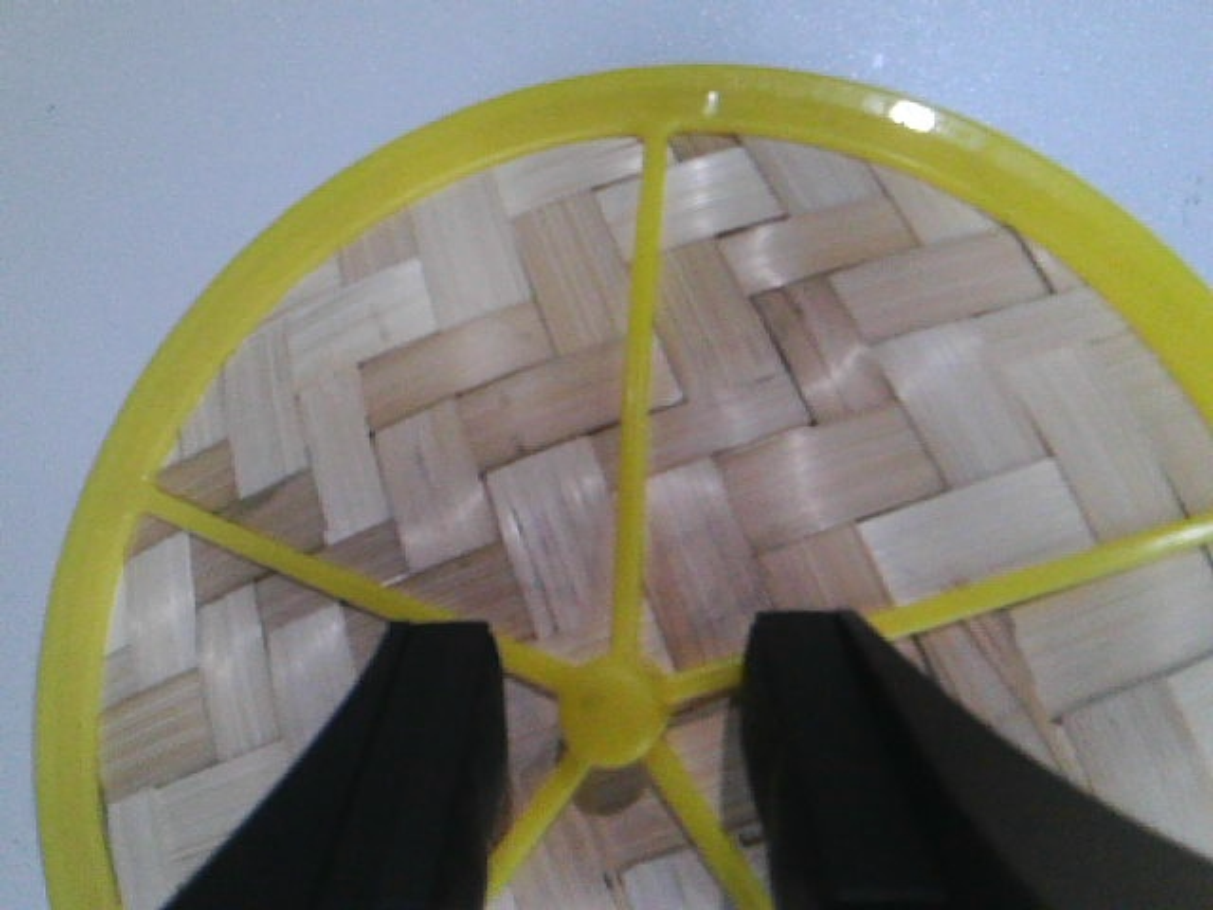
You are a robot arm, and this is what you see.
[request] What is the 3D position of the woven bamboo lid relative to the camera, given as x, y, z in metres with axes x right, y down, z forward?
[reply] (0.048, -0.003, 0.148)
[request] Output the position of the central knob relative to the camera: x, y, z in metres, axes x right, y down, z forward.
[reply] (0.002, 0.041, 0.137)
